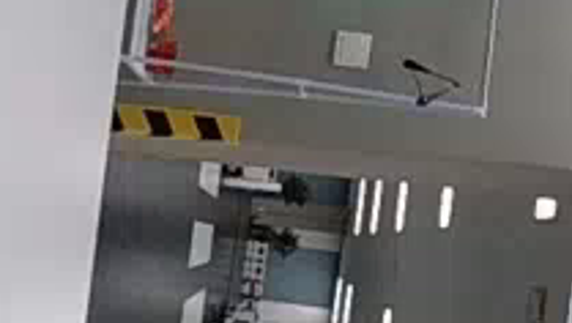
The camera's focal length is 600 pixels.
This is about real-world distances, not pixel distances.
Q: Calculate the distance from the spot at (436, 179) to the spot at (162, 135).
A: It's about 1.22 meters.
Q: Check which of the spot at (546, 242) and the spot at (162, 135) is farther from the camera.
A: The farther one is the spot at (546, 242).
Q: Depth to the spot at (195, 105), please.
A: I'd estimate 2.18 meters.
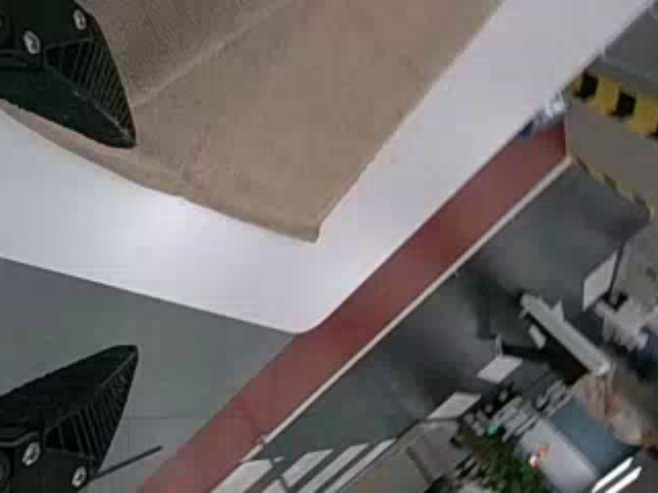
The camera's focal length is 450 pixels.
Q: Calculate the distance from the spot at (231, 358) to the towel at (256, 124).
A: It's about 2.22 meters.
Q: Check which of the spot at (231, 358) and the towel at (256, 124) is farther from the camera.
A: The farther one is the spot at (231, 358).
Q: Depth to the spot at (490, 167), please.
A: I'd estimate 2.52 meters.
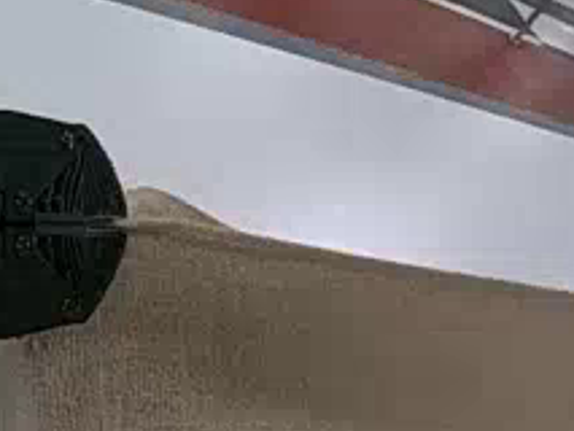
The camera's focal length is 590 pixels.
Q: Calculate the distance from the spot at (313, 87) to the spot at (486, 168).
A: It's about 0.17 meters.
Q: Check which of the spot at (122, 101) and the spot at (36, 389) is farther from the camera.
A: The farther one is the spot at (122, 101).
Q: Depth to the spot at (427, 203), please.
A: I'd estimate 0.44 meters.
